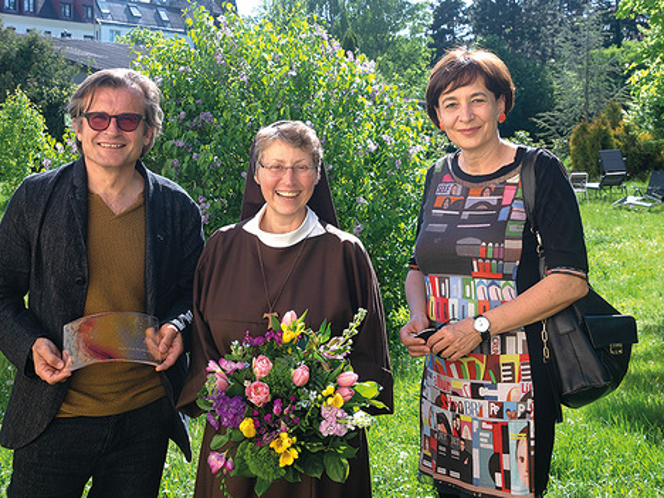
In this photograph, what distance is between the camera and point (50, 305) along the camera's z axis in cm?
284

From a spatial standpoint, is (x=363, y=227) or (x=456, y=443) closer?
(x=456, y=443)

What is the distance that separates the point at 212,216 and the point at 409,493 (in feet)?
9.02

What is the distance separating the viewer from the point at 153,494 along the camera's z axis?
303 centimetres

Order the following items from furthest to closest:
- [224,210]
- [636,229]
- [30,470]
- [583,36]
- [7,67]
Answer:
[583,36] → [7,67] → [636,229] → [224,210] → [30,470]

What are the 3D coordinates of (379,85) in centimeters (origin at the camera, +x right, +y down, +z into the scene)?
(44, -152, 688)

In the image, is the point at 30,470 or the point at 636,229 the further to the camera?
the point at 636,229

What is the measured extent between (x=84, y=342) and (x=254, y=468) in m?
0.87

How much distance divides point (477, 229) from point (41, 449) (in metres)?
1.87

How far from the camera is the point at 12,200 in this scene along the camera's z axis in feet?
9.37

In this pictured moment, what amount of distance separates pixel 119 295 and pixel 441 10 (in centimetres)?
7279

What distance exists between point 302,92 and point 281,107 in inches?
14.2

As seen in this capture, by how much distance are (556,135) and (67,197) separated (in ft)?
139

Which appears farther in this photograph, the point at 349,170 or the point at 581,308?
the point at 349,170

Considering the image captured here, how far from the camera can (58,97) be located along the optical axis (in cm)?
3212

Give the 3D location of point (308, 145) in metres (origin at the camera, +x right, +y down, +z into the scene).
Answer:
(-0.09, -0.40, 2.82)

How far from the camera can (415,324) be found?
9.82 ft

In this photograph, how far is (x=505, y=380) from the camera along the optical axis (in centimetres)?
287

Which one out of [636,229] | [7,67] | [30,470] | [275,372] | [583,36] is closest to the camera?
[275,372]

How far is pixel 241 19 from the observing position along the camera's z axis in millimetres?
6424

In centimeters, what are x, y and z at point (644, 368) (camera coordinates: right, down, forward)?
(303, 116, 725)

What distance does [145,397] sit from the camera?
9.69ft

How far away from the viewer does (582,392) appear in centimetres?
280
